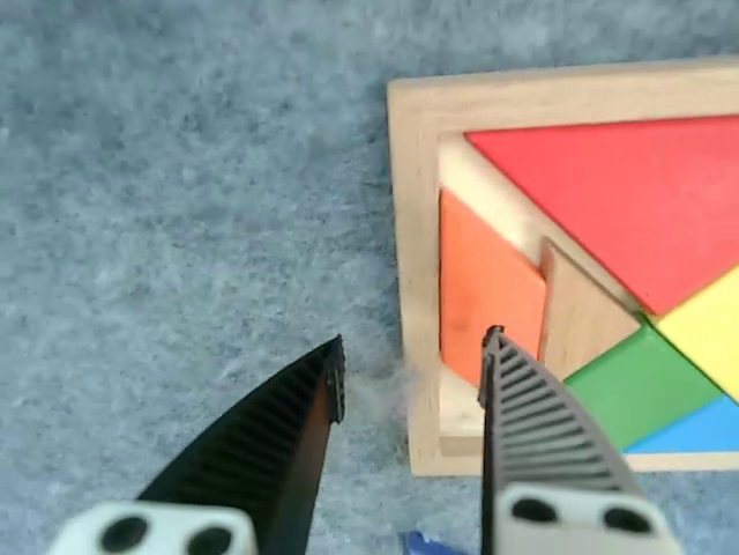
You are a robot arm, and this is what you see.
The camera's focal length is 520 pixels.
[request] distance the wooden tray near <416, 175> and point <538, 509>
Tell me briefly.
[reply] approx 68mm
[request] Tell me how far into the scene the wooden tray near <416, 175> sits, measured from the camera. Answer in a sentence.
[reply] The camera is 112mm from the wooden tray near <416, 175>.
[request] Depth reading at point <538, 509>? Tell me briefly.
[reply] Somewhere near 76mm.
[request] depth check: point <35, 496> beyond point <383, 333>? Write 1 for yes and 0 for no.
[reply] 1
